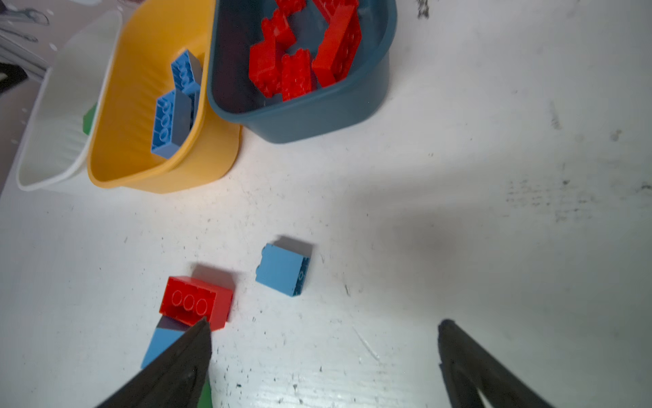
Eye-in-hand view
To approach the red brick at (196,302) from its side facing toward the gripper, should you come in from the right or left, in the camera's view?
Right
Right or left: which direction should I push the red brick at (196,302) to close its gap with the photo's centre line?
Right
